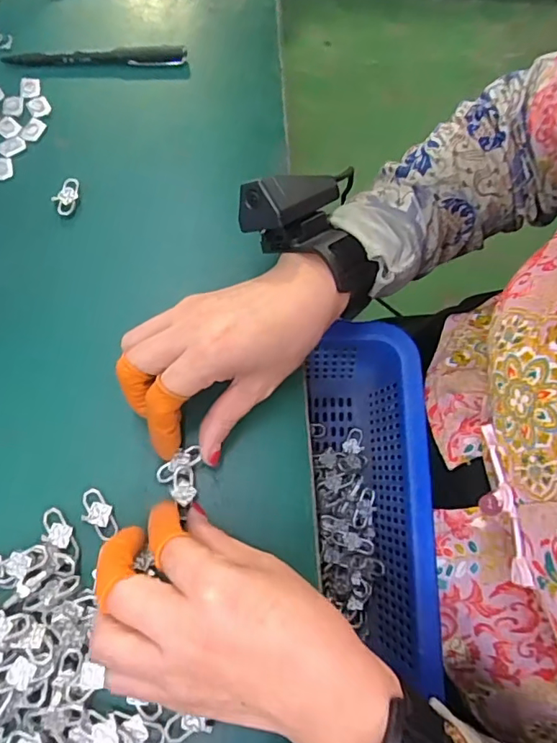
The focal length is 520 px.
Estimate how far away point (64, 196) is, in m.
0.39
